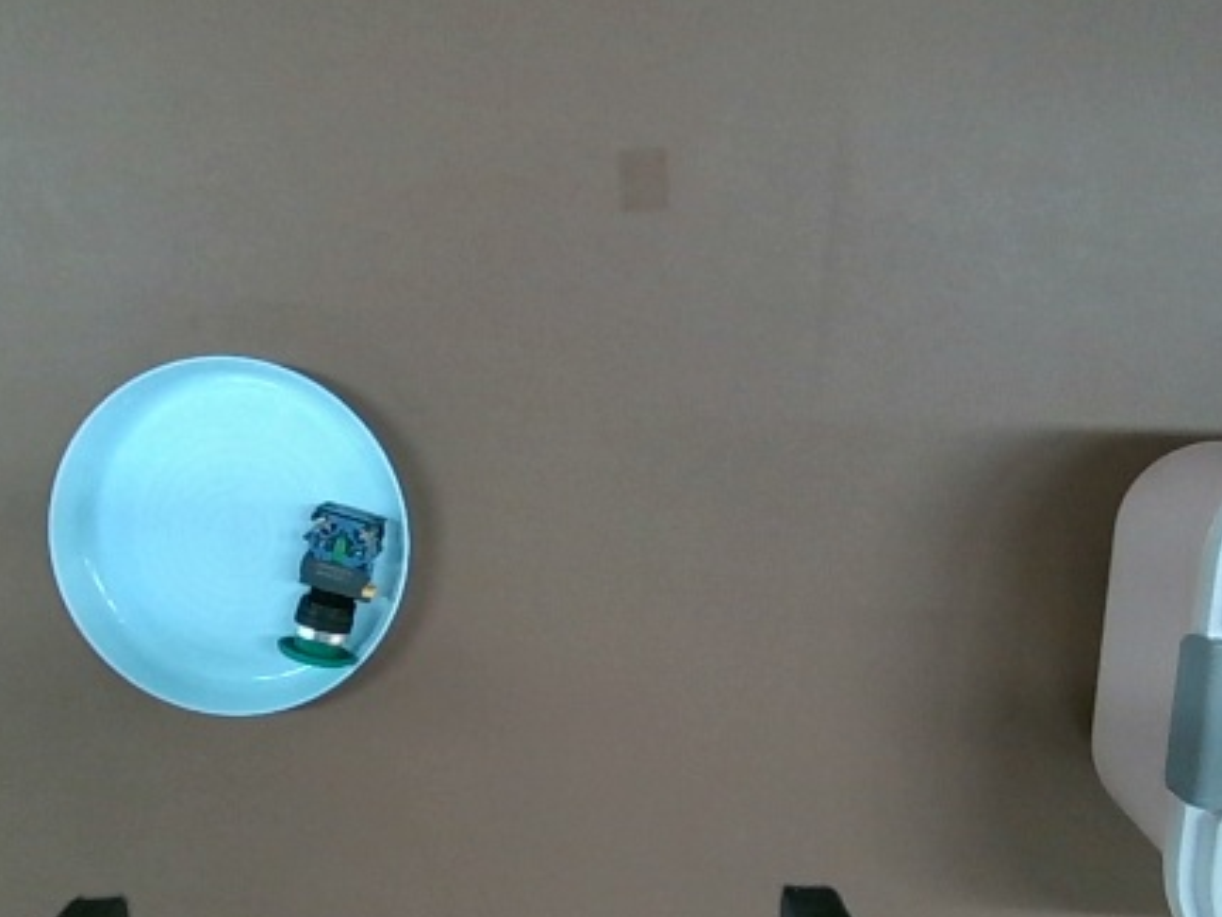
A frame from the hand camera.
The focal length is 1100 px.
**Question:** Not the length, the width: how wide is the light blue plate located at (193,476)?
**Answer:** Approximately 18.3 cm.

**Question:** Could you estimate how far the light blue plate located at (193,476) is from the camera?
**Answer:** Approximately 56.2 cm.

